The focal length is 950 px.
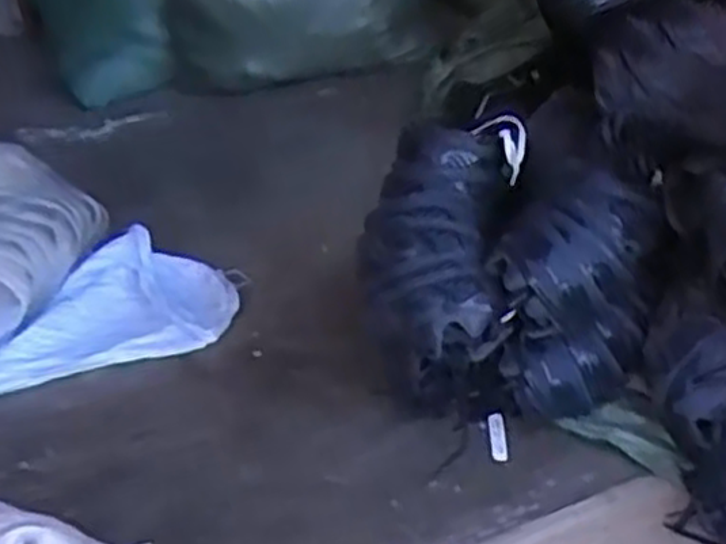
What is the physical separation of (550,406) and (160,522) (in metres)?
0.477

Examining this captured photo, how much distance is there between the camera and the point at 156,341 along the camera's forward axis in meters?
1.532

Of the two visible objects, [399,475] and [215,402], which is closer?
[399,475]

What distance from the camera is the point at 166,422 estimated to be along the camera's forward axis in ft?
4.382

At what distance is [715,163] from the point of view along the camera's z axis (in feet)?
3.365

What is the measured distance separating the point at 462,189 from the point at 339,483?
0.394 metres

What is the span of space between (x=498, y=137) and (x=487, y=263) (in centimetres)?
19.9

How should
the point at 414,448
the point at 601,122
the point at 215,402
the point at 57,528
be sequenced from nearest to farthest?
the point at 57,528 < the point at 601,122 < the point at 414,448 < the point at 215,402

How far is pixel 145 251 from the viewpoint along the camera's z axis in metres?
1.797

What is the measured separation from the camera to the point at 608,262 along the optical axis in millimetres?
987

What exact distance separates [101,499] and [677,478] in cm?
68.3

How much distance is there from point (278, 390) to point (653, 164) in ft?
2.040

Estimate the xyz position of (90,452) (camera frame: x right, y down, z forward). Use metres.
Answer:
(-0.360, 0.239, 1.312)

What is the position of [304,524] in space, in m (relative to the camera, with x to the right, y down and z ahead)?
(-0.064, 0.285, 1.096)

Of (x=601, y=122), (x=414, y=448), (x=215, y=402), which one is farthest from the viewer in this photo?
(x=215, y=402)

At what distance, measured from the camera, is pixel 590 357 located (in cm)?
108.8

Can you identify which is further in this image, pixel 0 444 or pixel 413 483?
pixel 0 444

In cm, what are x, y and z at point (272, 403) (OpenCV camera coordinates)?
(-12.4, 18.3, 134.5)

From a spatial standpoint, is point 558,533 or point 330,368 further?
point 330,368

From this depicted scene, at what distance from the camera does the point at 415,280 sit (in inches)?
42.43

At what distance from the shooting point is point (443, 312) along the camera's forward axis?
1031 millimetres

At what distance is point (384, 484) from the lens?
1.115m

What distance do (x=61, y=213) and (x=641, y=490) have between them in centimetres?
125.8
